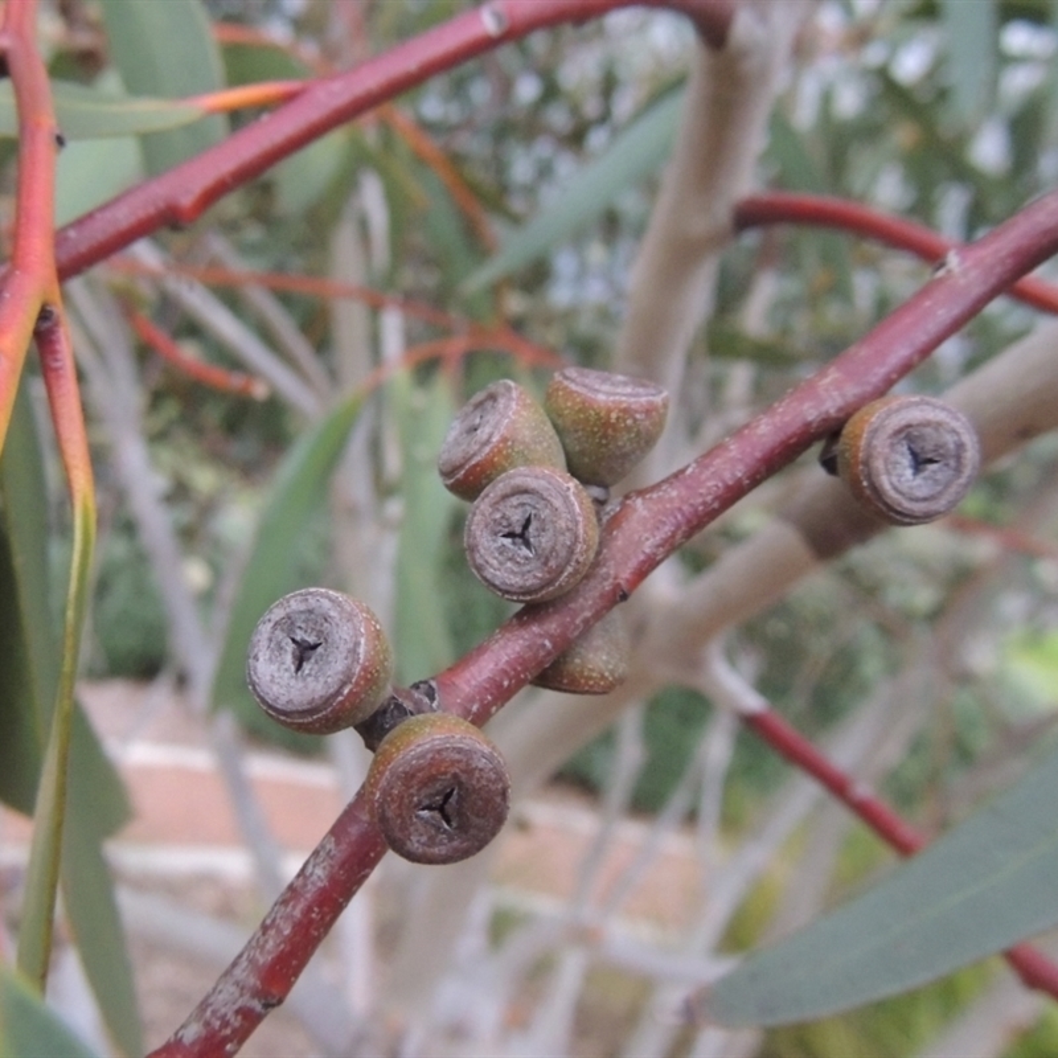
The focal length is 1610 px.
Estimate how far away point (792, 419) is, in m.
0.10
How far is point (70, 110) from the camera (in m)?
0.14
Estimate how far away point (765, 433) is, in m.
0.10
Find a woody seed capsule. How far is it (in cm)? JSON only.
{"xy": [319, 661], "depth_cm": 9.1}
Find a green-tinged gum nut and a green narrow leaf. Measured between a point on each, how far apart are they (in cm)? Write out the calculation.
Green-tinged gum nut: at (438, 788), depth: about 8.8 cm
Green narrow leaf: at (58, 757), depth: about 9.8 cm
Difference across the image: about 2.4 cm
Depth difference = 9.8 - 8.8 = 1.0 cm
Distance = sqrt(difference across the image^2 + depth difference^2) = sqrt(2.4^2 + 1.0^2) = 2.6 cm
